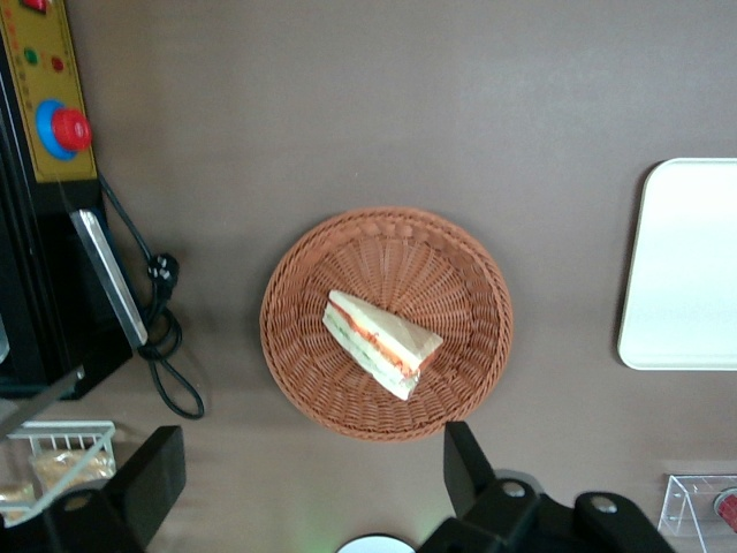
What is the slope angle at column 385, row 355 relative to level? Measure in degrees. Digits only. 44
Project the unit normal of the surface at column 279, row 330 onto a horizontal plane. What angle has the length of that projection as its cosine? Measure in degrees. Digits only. 30
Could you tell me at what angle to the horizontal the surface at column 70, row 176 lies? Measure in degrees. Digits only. 88
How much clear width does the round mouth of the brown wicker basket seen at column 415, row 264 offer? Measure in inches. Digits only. 10.7
